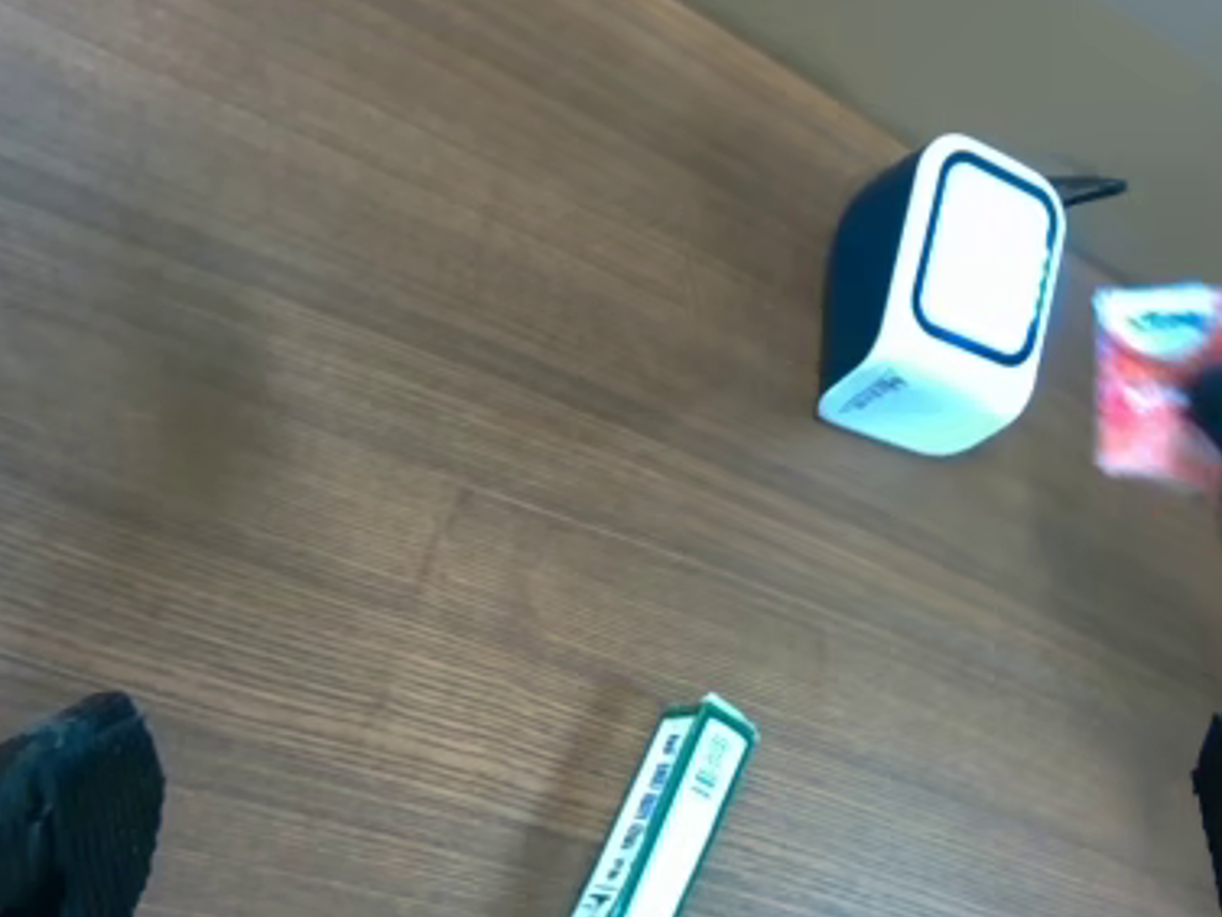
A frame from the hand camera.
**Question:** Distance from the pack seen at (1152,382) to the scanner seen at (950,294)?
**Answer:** 90 mm

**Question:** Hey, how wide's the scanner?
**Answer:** 106 mm

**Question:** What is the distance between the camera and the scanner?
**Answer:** 451 mm

